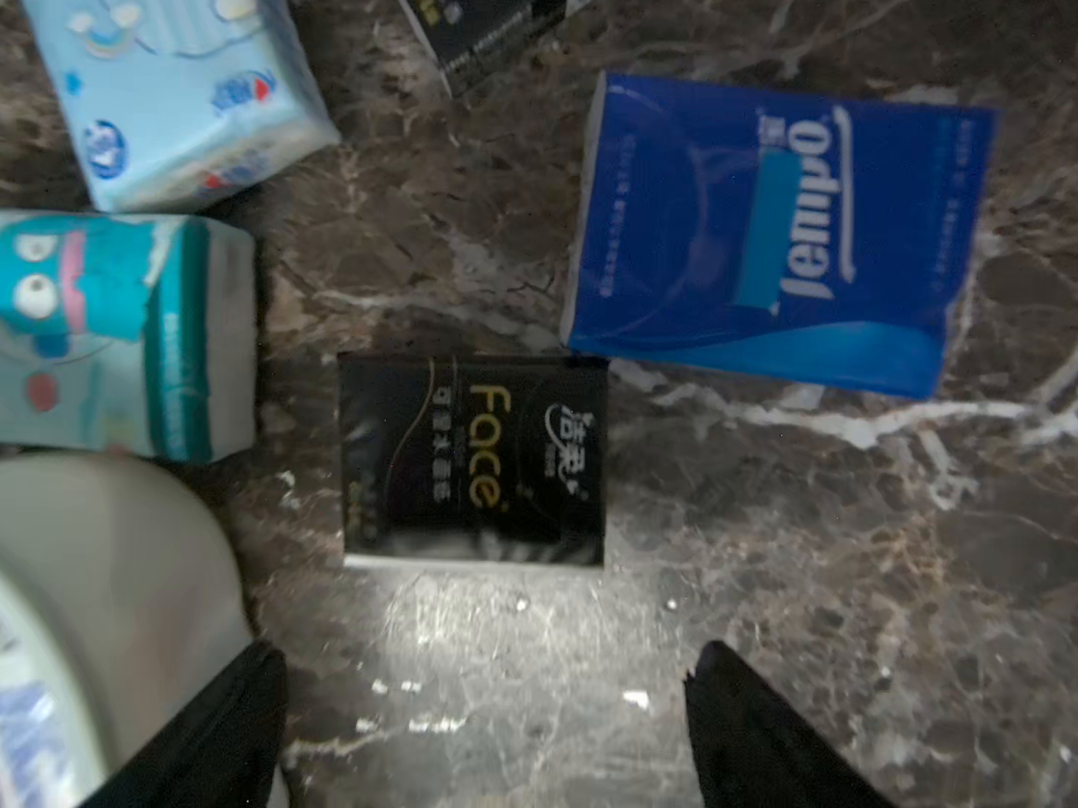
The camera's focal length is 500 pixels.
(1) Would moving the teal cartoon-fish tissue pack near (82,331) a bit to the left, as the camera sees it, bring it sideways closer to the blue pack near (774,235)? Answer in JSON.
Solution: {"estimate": "no"}
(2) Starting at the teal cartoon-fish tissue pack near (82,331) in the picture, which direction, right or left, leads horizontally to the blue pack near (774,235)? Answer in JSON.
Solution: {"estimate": "right"}
